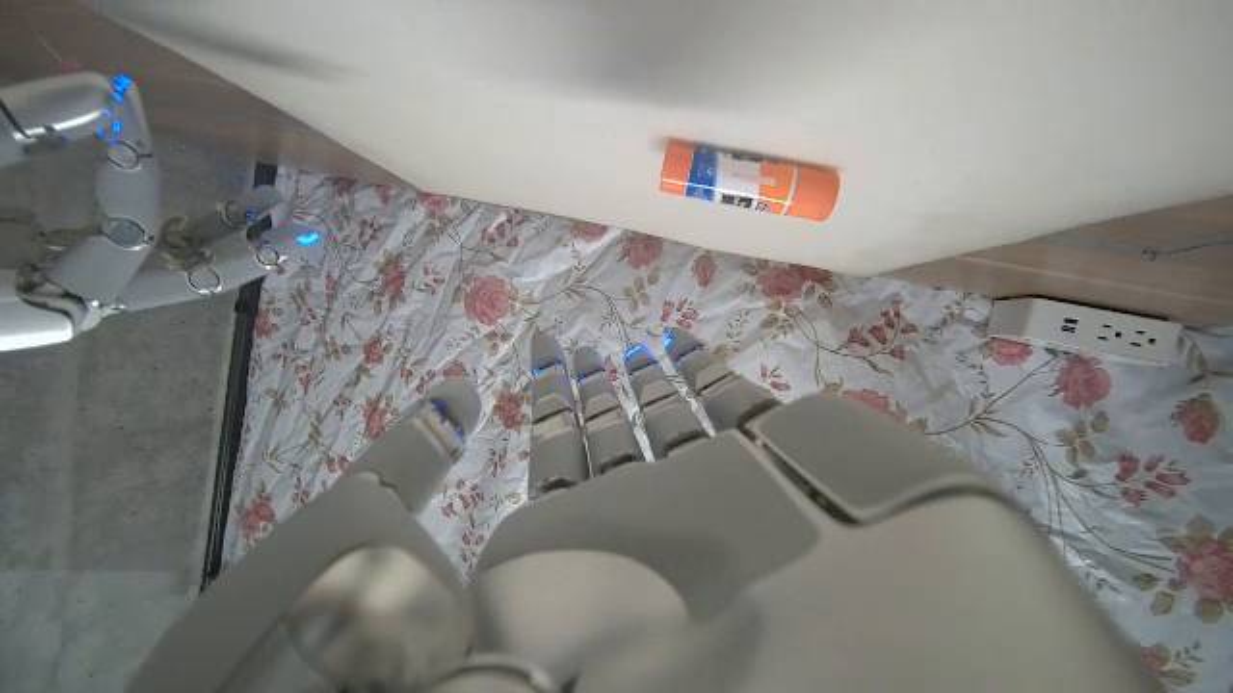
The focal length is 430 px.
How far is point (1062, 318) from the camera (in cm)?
48.2
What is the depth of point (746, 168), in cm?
25.8
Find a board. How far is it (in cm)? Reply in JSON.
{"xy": [480, 99], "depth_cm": 26.5}
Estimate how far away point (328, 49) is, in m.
0.244
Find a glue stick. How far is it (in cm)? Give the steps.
Position in the image: (752, 178)
Opposite edges: (661, 165), (837, 197)
Size in the image = sqrt((837 - 661)**2 + (197 - 165)**2) = 179 px
True size ~ 10.7 cm
Distance = focal length * true size / size in the image = 430 * 10.7 / 179 = 25.7 cm
